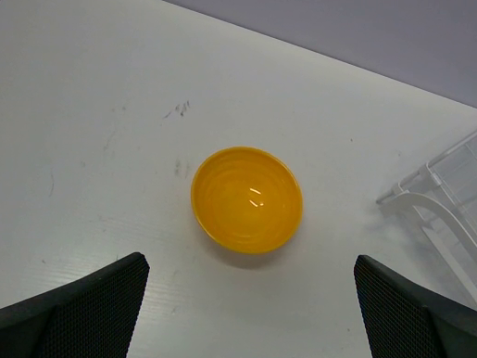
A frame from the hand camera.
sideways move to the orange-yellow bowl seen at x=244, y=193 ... Left 1.9 cm.
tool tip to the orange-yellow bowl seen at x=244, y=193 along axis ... 21.3 cm.
